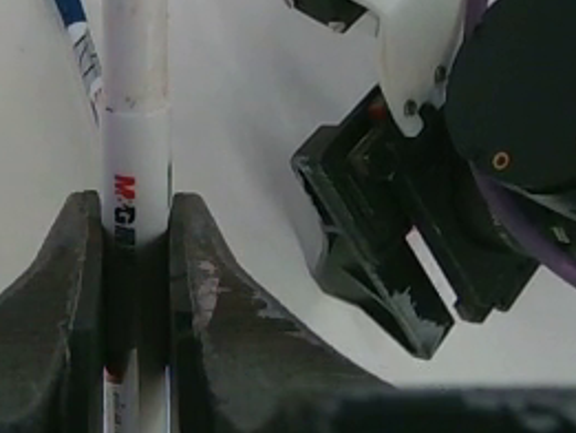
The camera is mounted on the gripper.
Prompt: Which of these is closer to the viewer: the point at 557,339 or the point at 120,314?
Response: point at 120,314

Prompt: Which of these is closer to the viewer: the point at 369,157 or the point at 20,365?
Response: point at 20,365

Prompt: Which of these is closer to the viewer: the point at 122,3 or the point at 546,347?
Response: point at 122,3

Prompt: Report the depth value at the point at 5,230. (in mm) Roughly is fine. Number only.
Response: 360

Prompt: Not the pixel distance, the real one: how far is the point at 557,339 from the point at 546,347? (in mm) Roughly is fine. Number only.
Response: 8

Prompt: how far is the point at 120,314 from the point at 122,3 in real life
(in mm) Roughly is fine. Number only.
Response: 47

